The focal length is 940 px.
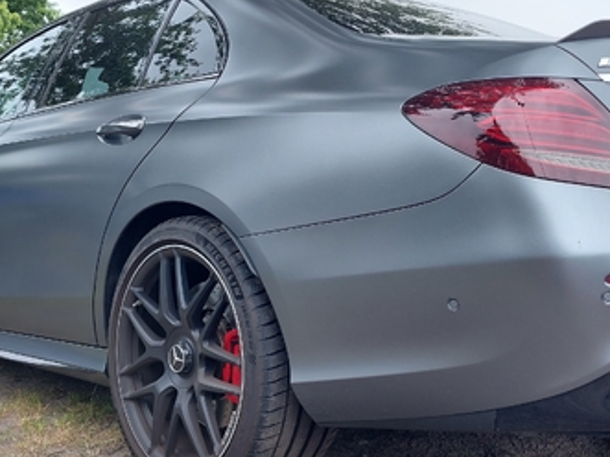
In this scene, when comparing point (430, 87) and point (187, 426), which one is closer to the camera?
point (430, 87)

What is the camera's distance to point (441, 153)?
210 centimetres

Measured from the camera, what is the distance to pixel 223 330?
8.51 feet

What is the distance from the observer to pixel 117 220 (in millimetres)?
2900

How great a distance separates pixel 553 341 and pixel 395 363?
1.26ft

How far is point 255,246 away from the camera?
242 cm

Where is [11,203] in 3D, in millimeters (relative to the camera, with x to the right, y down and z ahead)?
(-1060, -92, 3469)

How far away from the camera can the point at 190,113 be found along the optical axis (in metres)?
2.74

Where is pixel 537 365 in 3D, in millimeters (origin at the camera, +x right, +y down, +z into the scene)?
(495, 292, 2009)

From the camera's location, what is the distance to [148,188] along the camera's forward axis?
2768 millimetres

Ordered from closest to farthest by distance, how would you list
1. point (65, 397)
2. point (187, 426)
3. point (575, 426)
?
point (575, 426) → point (187, 426) → point (65, 397)

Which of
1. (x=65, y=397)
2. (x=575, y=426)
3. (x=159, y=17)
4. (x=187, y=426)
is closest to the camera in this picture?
(x=575, y=426)

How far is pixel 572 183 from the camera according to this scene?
201 cm

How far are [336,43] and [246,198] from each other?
48 centimetres

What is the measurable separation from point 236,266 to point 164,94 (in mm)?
738

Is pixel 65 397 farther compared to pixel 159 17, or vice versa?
pixel 65 397

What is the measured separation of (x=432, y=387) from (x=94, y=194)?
137 centimetres

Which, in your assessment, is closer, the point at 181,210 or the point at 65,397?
the point at 181,210

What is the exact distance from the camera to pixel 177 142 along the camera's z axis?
2.72 meters

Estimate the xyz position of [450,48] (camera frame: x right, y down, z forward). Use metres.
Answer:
(0.36, -0.44, 2.27)

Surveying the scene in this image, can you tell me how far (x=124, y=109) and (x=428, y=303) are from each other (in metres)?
1.39

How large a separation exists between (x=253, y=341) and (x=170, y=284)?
442mm

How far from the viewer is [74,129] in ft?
10.6
